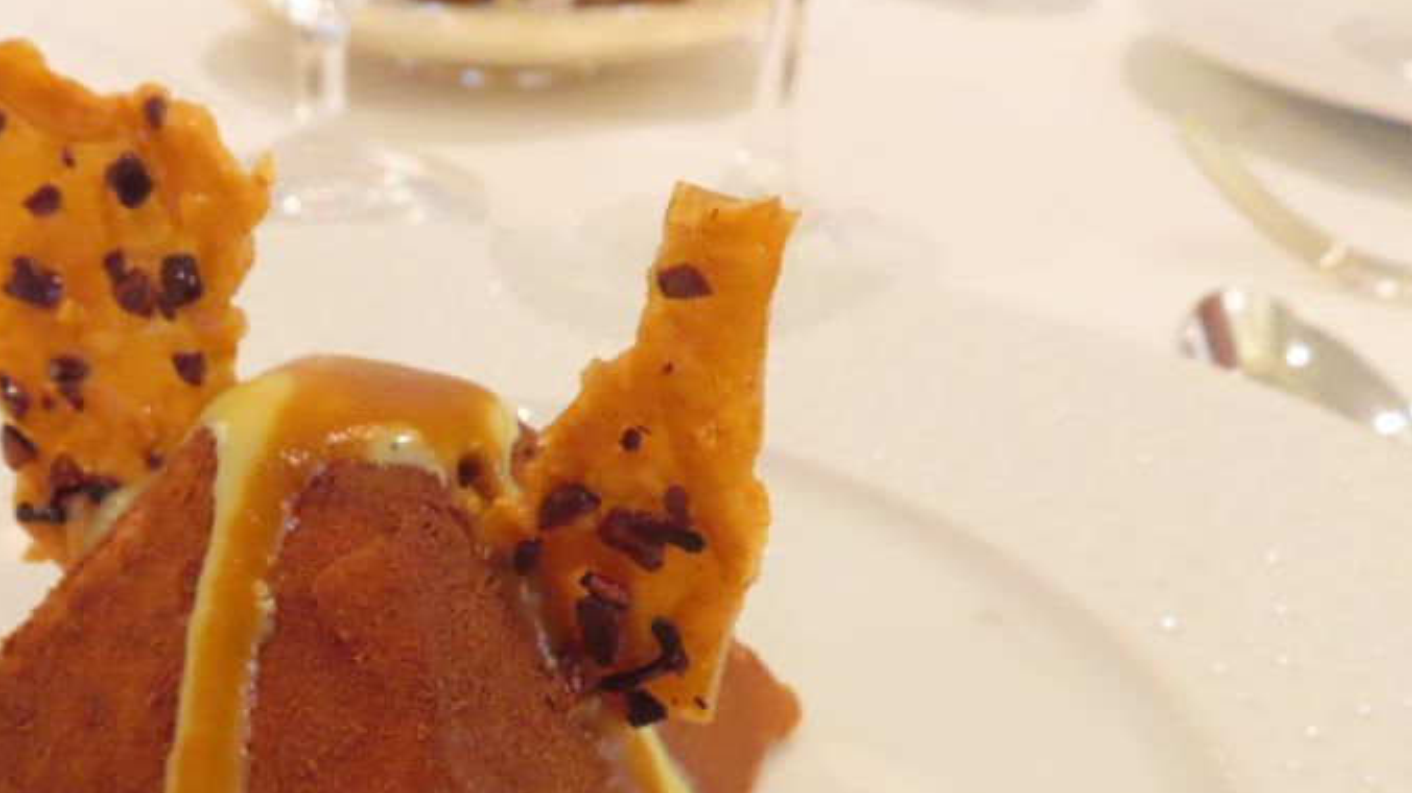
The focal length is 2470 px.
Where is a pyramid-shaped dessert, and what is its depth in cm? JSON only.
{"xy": [349, 743], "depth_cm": 20.6}
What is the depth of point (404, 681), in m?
0.204
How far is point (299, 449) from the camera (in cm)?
20.7
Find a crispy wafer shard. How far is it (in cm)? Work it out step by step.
Pixel: (661, 468)
Opposite edges: (615, 698), (723, 197)
Apparent span = √((723 − 615)² + (698 − 197)²) = 513 px
Real span ≈ 4.2 cm
Distance = focal length × real span ÷ apparent span = 2470 × 4.2 ÷ 513 = 20.2 cm
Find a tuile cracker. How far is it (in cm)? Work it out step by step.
Pixel: (86, 266)
Opposite edges: (24, 40), (132, 483)
Apparent span = √((132 − 24)² + (483 − 40)²) = 456 px
Real span ≈ 4.0 cm
Distance = focal length × real span ÷ apparent span = 2470 × 4.0 ÷ 456 = 21.7 cm
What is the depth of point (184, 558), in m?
0.211
